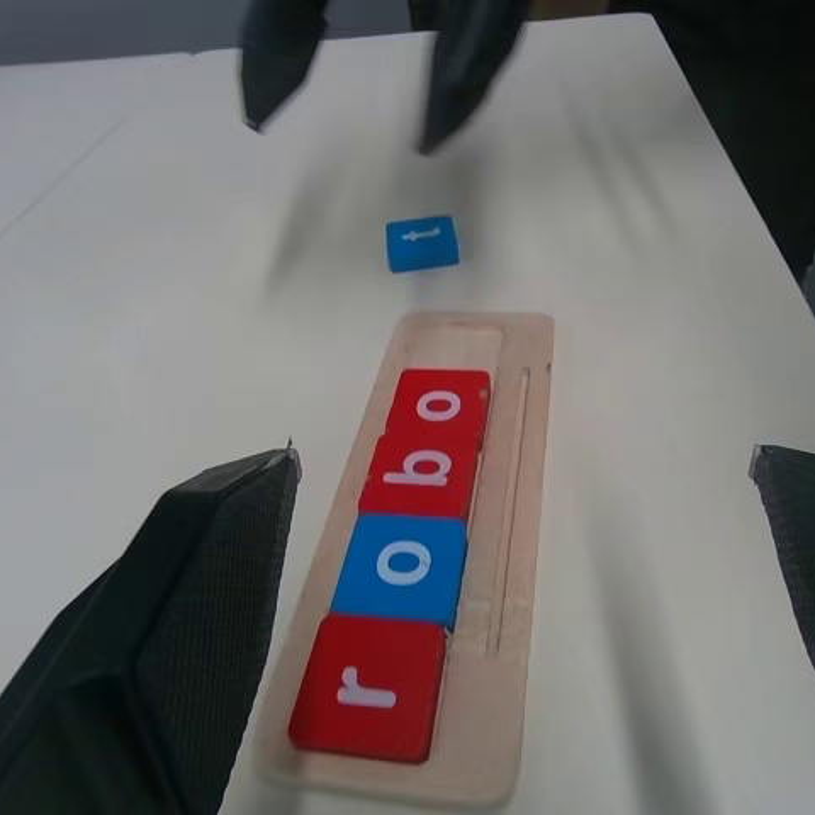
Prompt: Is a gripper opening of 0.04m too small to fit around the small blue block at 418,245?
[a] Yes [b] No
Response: b

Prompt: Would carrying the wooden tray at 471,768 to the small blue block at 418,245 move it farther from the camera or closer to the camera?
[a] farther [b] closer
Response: a

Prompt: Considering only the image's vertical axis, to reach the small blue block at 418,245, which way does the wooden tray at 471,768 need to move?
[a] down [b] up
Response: b

